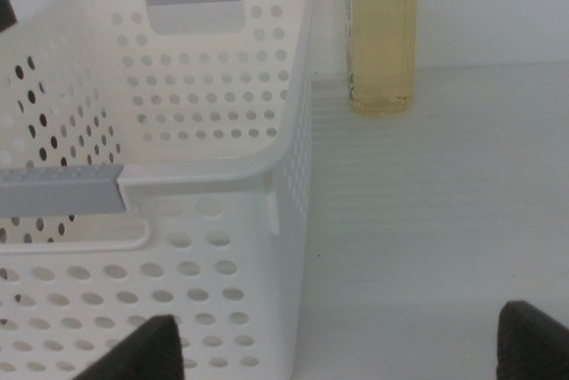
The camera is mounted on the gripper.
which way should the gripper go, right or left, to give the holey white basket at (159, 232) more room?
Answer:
right
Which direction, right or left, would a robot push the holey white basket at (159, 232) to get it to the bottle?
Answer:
right
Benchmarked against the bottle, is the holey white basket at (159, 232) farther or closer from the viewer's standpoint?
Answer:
closer
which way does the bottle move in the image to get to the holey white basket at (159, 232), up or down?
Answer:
down
